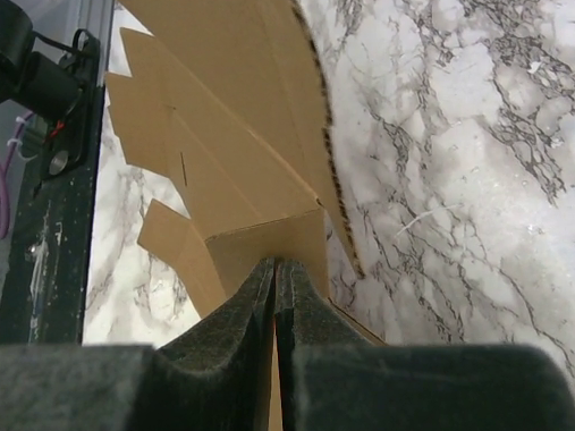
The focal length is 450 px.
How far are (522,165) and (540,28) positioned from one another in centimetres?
9.7

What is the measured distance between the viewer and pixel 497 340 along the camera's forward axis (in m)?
0.228

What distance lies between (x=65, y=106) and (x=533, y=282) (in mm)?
508

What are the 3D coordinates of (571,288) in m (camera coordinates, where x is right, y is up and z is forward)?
(0.143, -0.037, 0.220)

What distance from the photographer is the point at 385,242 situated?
0.919ft

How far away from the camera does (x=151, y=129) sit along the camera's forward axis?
0.341 metres

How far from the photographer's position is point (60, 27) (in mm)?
660

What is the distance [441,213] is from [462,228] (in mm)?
16

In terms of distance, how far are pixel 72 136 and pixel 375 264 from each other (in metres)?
0.400

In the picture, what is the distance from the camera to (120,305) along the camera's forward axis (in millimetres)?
382

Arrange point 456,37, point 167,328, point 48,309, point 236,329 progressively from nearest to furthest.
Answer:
1. point 236,329
2. point 456,37
3. point 167,328
4. point 48,309

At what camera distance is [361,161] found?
1.019ft

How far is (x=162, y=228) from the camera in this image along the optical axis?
14.45 inches

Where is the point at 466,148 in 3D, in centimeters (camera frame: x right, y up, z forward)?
(11.1, 4.2, 27.4)

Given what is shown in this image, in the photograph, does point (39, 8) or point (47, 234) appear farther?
point (39, 8)

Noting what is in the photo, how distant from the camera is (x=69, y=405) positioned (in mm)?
32

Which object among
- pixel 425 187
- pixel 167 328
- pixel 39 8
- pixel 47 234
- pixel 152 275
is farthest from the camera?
pixel 39 8

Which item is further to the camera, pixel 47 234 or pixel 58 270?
pixel 47 234

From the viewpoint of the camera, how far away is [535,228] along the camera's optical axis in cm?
23.8

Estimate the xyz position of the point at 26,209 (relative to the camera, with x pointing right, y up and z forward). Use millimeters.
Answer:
(-298, 7, 514)

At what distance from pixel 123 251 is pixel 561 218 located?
343 millimetres

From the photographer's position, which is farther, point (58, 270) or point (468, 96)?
point (58, 270)

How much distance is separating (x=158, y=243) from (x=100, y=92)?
0.845 feet
